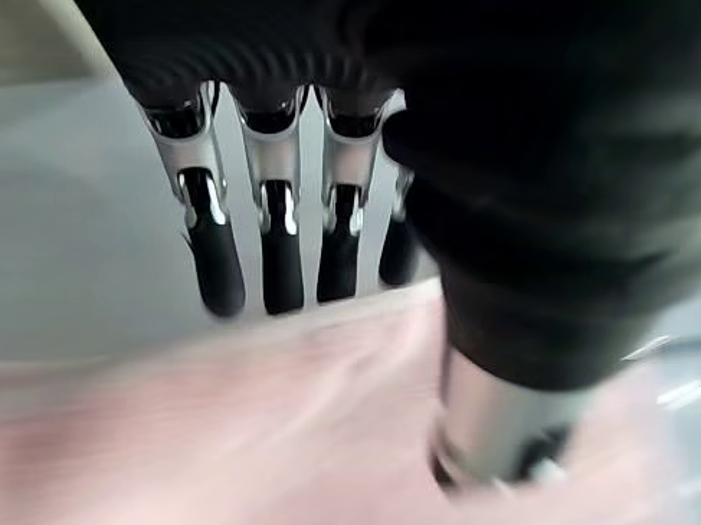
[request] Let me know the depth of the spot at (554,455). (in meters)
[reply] Estimated at 0.106 meters.
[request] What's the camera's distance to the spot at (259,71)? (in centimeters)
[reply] 8.3 centimeters, roughly.
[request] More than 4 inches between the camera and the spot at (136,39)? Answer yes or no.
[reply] No
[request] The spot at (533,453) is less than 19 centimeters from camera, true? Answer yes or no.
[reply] Yes
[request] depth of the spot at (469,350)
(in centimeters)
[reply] 8.0 centimeters.
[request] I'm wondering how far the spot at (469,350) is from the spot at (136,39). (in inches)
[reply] Around 3.1 inches, point to point.
